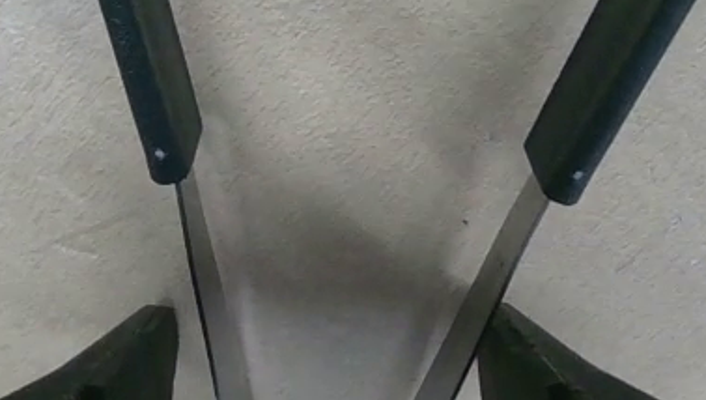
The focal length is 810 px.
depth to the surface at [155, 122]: 12 centimeters
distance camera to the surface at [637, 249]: 15 centimeters
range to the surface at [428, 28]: 13 centimeters
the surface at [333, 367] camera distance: 16 centimeters
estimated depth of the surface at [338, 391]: 16 centimeters
